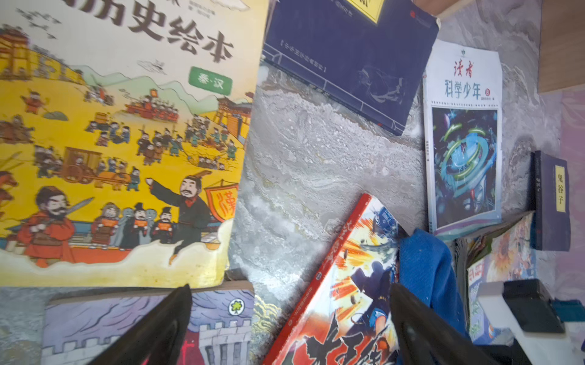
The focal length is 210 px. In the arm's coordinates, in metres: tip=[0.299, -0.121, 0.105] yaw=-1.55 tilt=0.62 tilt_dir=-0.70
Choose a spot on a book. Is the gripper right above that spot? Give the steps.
Book: at (129, 80)
Spot straight below the gripper: (245, 239)
Gap right in the picture ≈ -0.080 m
Gap up in the picture ≈ 0.113 m
Picture right, in the arm's axes = (cos(yaw), sin(yaw)) = (cos(-1.55), sin(-1.55)) = (0.021, -1.000)
Picture up, in the arm's axes = (-sin(yaw), cos(yaw)) = (1.000, 0.021)
Move = gap right × picture right + gap up × picture up = -0.080 × (0.021, -1.000) + 0.113 × (1.000, 0.021) = (0.111, 0.082) m
Goal = tip + move = (0.299, -0.121) + (0.111, 0.082) = (0.410, -0.039) m
Length of the move = √(0.111² + 0.082²) = 0.138 m
Lined up (within 0.02 m)? 0.138 ≥ 0.02, so no
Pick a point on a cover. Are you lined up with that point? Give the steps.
Cover: at (462, 79)
Spot straight below the gripper: (245, 239)
Gap right in the picture ≈ 0.318 m
Gap up in the picture ≈ 0.184 m
Picture right, in the arm's axes = (cos(yaw), sin(yaw)) = (cos(-1.55), sin(-1.55)) = (0.021, -1.000)
Picture up, in the arm's axes = (-sin(yaw), cos(yaw)) = (1.000, 0.021)
Move = gap right × picture right + gap up × picture up = 0.318 × (0.021, -1.000) + 0.184 × (1.000, 0.021) = (0.191, -0.314) m
Goal = tip + move = (0.299, -0.121) + (0.191, -0.314) = (0.490, -0.435) m
Length of the move = √(0.191² + (-0.314)²) = 0.368 m
Lined up (within 0.02 m)? 0.368 ≥ 0.02, so no
